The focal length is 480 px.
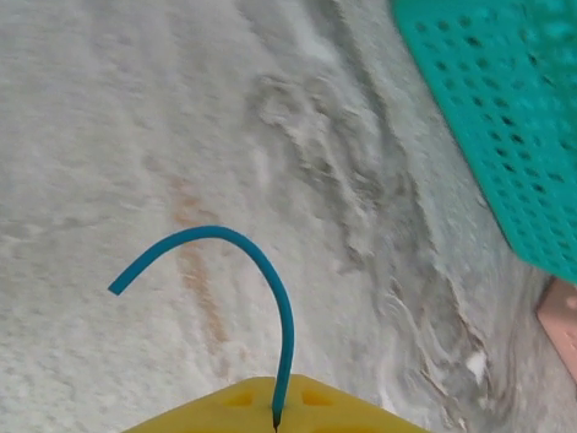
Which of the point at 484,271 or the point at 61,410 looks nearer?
the point at 61,410

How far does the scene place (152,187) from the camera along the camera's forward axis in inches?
7.13

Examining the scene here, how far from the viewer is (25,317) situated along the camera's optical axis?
0.519 feet

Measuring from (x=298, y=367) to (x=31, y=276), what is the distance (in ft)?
0.407

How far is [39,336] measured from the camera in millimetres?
161

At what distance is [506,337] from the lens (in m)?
0.324

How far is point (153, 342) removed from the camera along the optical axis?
0.606 ft

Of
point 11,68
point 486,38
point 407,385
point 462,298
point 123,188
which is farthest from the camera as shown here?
point 462,298

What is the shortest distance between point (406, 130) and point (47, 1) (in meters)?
0.177

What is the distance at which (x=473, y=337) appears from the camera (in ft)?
0.992

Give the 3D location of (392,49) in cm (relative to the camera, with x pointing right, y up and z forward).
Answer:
(5.3, 8.5, 24.8)

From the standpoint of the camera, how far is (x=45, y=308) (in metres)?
0.162

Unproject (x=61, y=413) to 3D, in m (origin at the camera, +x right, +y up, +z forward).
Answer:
(-0.081, -0.071, 0.167)

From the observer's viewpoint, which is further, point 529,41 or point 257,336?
point 257,336

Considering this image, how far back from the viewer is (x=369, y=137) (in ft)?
0.796

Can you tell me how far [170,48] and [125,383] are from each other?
0.422ft

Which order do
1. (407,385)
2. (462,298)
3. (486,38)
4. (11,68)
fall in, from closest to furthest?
(11,68)
(486,38)
(407,385)
(462,298)

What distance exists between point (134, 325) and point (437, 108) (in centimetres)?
19.6

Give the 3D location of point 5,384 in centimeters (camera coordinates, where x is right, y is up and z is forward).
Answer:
(-9.5, -5.6, 15.6)

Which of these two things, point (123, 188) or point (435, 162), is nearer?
point (123, 188)

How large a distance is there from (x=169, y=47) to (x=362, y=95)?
0.099 meters

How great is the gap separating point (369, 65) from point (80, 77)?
5.43 inches

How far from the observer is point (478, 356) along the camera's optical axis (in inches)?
12.09
